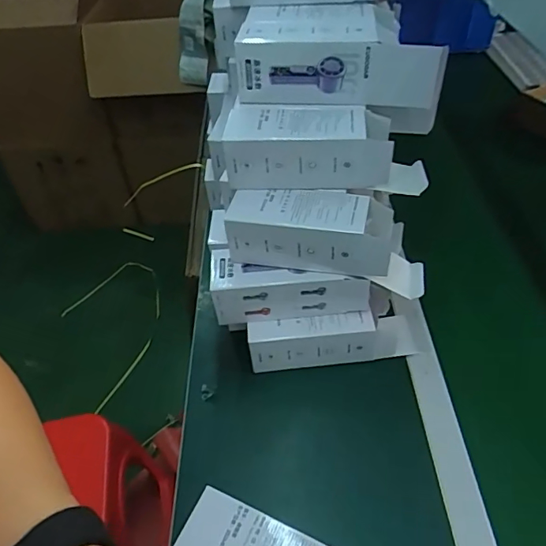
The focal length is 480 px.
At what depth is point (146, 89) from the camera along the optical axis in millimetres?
1506

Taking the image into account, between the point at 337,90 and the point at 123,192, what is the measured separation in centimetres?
138.9

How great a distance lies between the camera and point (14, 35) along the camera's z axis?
58.37 inches

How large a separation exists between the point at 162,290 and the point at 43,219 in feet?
2.072

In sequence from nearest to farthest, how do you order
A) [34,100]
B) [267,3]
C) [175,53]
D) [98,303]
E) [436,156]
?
[267,3], [436,156], [175,53], [34,100], [98,303]

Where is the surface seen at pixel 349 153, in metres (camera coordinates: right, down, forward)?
(0.085, -0.134, 0.538)

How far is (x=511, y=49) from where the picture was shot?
124.4cm

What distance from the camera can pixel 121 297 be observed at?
1.893m

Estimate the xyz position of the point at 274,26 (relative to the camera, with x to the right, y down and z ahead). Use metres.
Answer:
(0.002, -0.286, 0.557)

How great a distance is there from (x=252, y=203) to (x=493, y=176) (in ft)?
2.209

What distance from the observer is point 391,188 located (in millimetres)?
563

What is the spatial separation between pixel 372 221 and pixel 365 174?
5.5 cm

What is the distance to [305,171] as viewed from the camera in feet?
1.842

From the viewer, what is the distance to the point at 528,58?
1226mm

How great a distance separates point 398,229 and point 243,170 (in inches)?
9.34

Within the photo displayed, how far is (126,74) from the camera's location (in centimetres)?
148.9

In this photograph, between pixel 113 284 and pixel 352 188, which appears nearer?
pixel 352 188

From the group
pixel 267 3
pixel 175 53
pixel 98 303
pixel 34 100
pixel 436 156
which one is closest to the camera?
pixel 267 3

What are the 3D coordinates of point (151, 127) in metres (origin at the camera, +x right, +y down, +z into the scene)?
(-0.477, -0.574, 1.891)

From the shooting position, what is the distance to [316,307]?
1.995 ft

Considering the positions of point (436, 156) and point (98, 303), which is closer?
point (436, 156)

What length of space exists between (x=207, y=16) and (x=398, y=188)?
3.376ft

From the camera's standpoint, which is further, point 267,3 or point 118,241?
point 118,241
